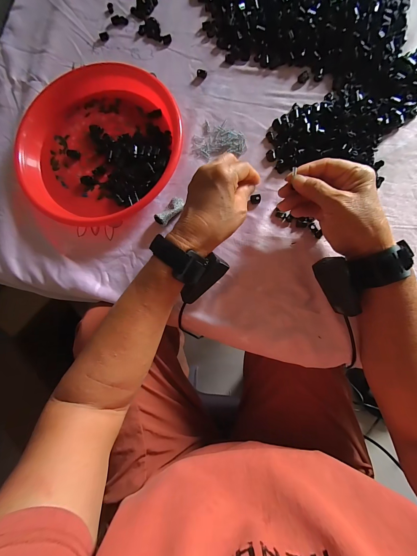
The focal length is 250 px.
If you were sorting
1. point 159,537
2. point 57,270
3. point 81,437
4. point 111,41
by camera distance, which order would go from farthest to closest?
point 111,41
point 57,270
point 81,437
point 159,537

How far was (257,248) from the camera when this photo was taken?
1.112 feet

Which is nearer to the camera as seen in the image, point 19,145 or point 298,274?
point 298,274

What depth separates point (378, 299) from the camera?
27.2cm

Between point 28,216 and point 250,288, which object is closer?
point 250,288

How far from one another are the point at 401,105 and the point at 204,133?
0.899ft

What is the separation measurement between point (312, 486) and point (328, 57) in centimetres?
53.6

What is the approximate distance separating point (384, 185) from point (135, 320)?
14.53 inches

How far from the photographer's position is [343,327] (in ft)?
1.024

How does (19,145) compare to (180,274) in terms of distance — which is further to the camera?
(19,145)

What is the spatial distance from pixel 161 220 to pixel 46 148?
0.237 meters

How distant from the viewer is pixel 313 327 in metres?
0.321

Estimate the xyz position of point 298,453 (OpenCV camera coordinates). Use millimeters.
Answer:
(102, 197, 276)

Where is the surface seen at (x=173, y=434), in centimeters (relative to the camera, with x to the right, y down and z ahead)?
(-5.1, 22.5, 35.2)

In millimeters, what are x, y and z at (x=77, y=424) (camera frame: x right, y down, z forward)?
(-125, 139, 233)

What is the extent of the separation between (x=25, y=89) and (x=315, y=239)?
0.535m

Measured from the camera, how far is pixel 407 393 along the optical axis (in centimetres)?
26.0

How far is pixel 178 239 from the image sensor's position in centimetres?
26.5

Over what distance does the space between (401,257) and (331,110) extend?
230 millimetres

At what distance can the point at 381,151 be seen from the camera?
339 millimetres

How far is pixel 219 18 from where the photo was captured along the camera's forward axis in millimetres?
391

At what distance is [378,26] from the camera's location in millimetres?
342

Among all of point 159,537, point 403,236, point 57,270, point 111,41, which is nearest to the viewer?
point 159,537
